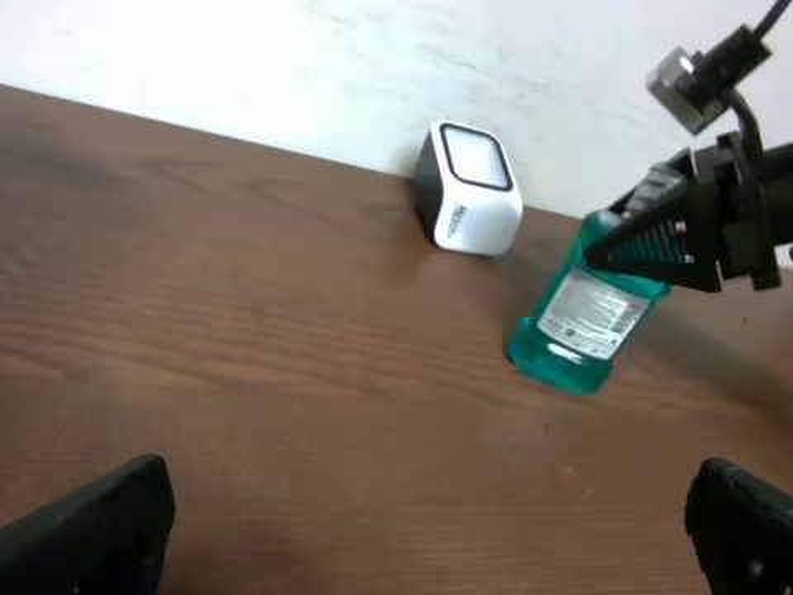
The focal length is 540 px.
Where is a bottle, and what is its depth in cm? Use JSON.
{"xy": [597, 303], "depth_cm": 35.5}
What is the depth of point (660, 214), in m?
0.308
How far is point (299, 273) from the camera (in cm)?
40.4
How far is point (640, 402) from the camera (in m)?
0.433
